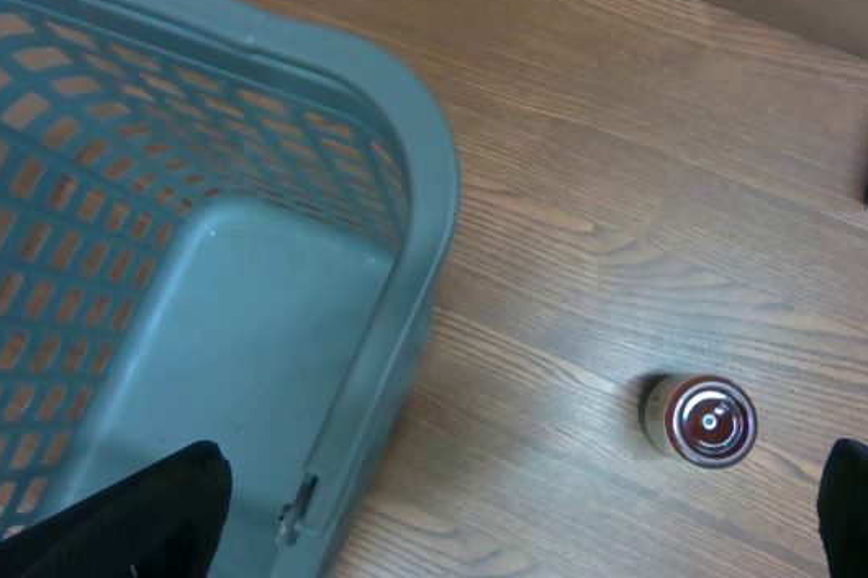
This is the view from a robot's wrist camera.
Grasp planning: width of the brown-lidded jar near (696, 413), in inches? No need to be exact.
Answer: About 3 inches.
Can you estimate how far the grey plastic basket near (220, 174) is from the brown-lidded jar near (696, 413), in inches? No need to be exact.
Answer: ~16 inches
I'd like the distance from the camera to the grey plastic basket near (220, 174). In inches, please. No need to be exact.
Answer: 16 inches, roughly.
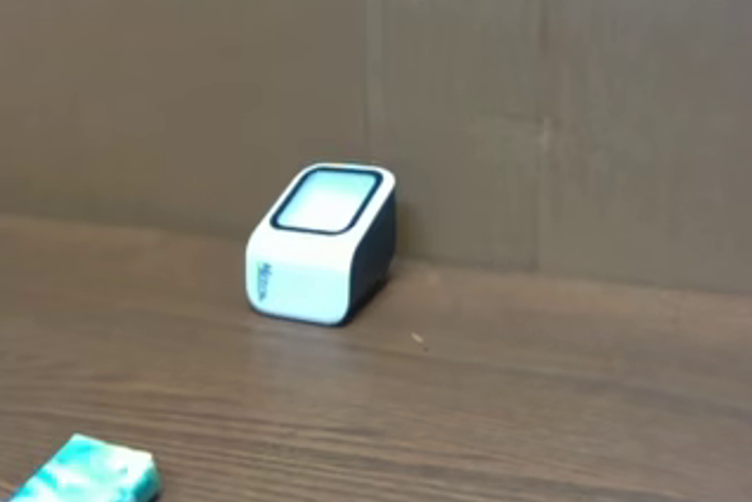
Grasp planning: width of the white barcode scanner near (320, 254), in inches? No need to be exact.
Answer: About 5 inches.
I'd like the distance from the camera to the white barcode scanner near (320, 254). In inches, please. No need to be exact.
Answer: 22 inches, roughly.
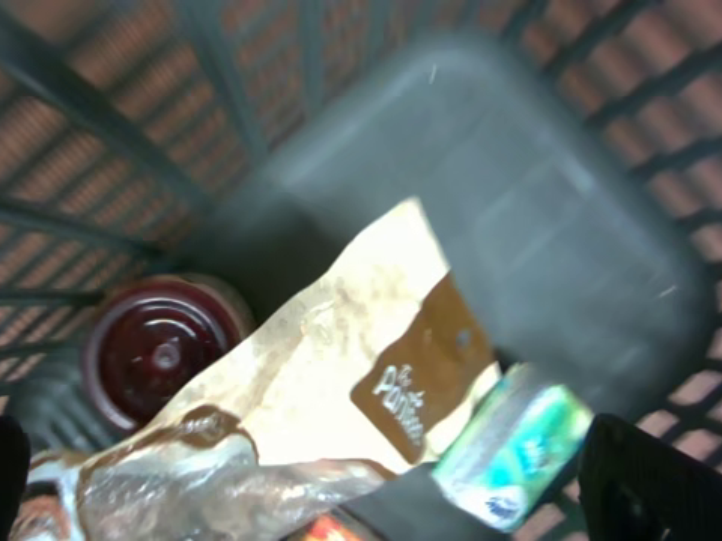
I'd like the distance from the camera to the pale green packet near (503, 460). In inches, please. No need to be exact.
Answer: 9 inches, roughly.
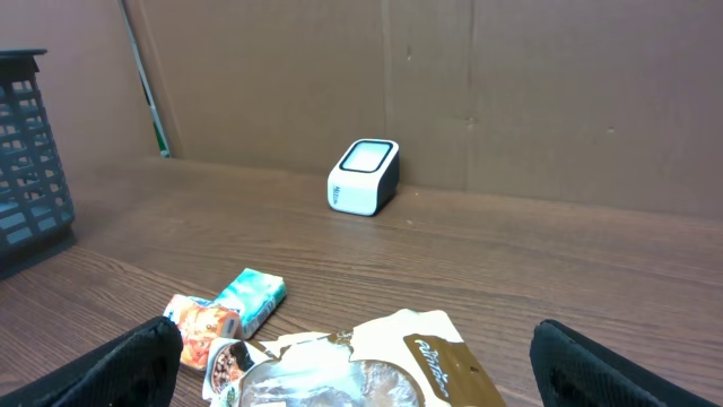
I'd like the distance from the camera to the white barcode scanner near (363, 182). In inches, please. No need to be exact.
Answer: 22 inches, roughly.
